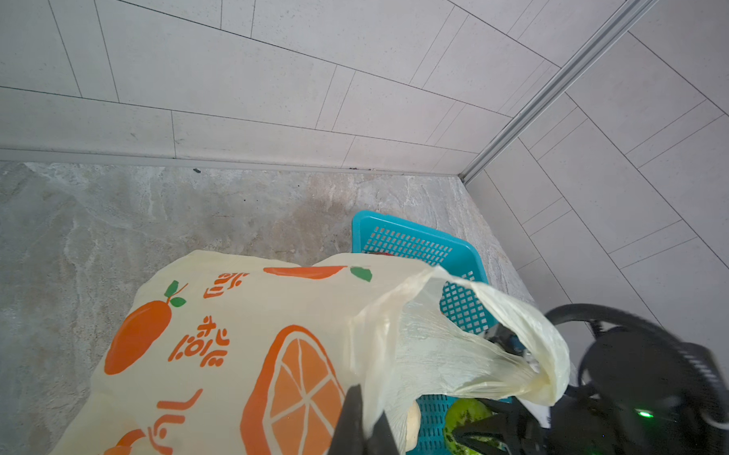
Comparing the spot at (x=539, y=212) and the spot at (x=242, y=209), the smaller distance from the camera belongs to the spot at (x=242, y=209).
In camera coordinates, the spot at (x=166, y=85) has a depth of 16 in.
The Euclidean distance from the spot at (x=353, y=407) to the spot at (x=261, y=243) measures 16 in.
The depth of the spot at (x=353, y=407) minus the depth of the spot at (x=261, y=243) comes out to -14 in.
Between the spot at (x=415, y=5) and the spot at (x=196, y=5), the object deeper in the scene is the spot at (x=415, y=5).
